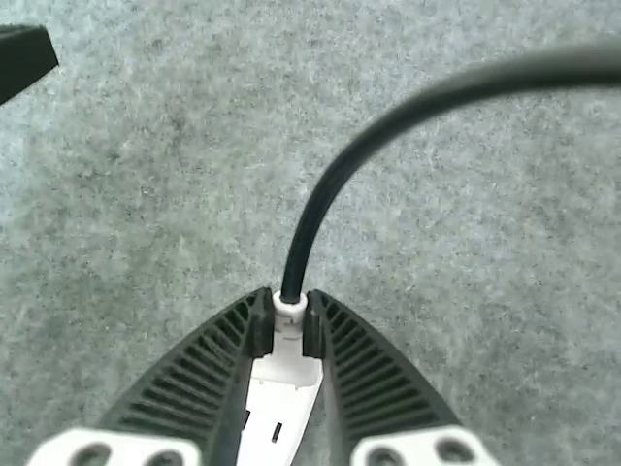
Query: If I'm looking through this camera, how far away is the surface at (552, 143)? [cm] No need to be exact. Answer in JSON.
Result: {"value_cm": 20}
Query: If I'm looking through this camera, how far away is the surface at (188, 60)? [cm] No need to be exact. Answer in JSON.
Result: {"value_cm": 22}
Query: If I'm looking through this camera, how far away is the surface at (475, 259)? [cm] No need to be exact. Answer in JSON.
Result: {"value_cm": 19}
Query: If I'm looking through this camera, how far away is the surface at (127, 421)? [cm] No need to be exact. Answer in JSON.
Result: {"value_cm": 8}
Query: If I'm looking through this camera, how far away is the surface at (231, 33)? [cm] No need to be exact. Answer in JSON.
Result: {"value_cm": 22}
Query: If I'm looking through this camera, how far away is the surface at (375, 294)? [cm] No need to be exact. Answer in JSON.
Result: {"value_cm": 18}
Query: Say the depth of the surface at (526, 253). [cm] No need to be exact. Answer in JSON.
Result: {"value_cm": 19}
